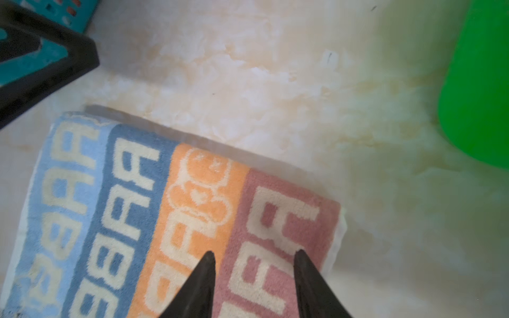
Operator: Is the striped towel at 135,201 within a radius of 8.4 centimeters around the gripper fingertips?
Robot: No
